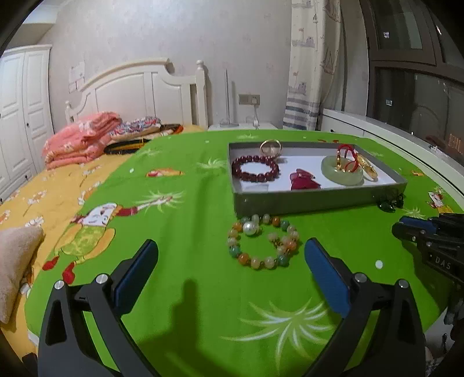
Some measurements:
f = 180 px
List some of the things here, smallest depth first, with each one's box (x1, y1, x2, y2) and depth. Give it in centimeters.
- colorful beaded bracelet: [227, 214, 299, 270], 14.9 cm
- gray shallow box: [228, 142, 407, 217], 18.3 cm
- red hair clip: [290, 169, 320, 190], 21.7 cm
- gold ring: [357, 154, 378, 180], 23.8 cm
- green jade bangle: [321, 156, 363, 186], 25.2 cm
- dark red beaded bracelet: [232, 155, 280, 182], 26.2 cm

